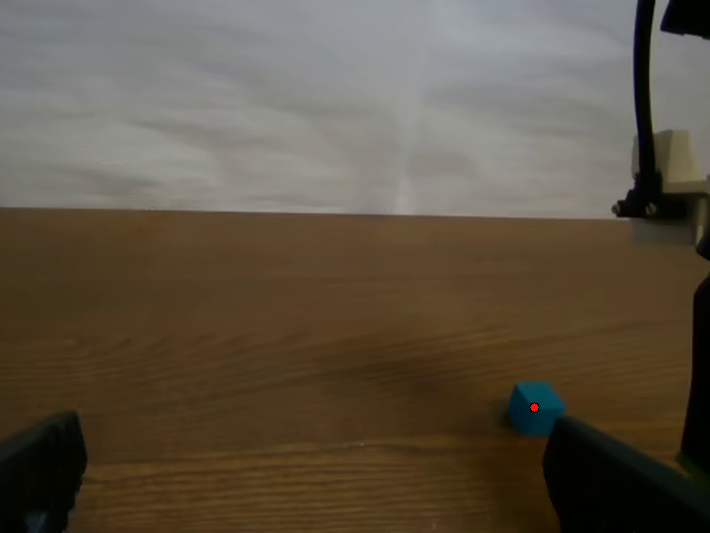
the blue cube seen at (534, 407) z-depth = 33 centimeters
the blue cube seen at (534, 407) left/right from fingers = right by 14 centimeters
